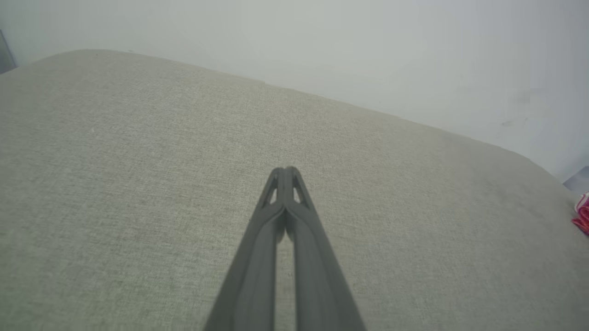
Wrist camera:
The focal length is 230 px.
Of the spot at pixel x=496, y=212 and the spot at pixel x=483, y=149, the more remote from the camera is the spot at pixel x=483, y=149.
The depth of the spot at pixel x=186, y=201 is nineteen centimetres.
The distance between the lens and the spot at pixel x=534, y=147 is seventy-four centimetres.
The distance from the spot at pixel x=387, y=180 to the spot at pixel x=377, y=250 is ten centimetres.
